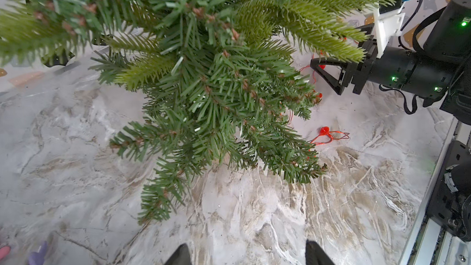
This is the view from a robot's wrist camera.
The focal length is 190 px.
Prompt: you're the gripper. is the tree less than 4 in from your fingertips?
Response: no

